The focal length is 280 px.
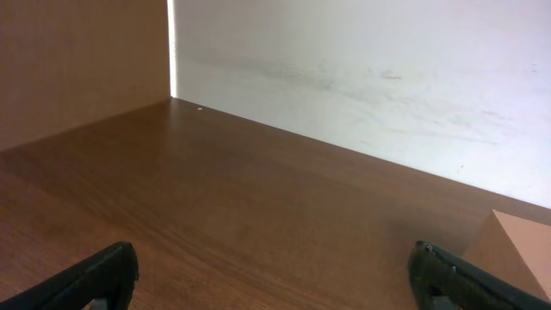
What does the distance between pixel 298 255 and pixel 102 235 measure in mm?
228

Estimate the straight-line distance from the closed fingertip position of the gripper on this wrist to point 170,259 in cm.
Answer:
24.9

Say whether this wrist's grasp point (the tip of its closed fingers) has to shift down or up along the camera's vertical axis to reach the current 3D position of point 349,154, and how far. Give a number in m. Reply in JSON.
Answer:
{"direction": "up", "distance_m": 0.036}

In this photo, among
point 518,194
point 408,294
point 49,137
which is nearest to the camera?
point 408,294

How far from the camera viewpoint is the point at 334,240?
0.36 meters

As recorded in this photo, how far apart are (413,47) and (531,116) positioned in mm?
232

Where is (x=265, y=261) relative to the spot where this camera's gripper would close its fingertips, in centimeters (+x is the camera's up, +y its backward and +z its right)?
(-8.7, -22.3, -1.2)

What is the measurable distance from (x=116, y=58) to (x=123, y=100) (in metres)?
0.09

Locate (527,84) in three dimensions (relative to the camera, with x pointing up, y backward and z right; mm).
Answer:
(119, -464, 421)

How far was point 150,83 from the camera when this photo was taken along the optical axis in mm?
677

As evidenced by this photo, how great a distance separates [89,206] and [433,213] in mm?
504

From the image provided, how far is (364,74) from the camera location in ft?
1.83

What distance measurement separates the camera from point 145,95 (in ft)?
2.20

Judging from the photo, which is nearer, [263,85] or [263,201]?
[263,201]

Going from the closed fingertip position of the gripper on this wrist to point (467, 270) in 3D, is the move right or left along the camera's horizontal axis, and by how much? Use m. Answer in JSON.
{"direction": "right", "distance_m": 0.050}

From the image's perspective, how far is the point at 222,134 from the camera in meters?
0.60

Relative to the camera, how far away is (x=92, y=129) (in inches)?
21.08

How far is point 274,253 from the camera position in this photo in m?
0.33

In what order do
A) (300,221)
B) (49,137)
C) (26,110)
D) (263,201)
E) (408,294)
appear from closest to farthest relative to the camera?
1. (408,294)
2. (300,221)
3. (263,201)
4. (26,110)
5. (49,137)

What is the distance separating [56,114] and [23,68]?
87 mm

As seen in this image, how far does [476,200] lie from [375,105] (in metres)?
0.26

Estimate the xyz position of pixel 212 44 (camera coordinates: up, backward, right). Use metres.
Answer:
(0.267, -0.668, -0.154)

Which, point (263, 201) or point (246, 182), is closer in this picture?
point (263, 201)

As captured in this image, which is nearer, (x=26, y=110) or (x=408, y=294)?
(x=408, y=294)

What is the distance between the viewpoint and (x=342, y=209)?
1.393 ft

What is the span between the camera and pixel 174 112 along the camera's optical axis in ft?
2.21

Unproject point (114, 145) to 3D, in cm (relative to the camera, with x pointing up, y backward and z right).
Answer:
(1.7, -49.3, -28.8)
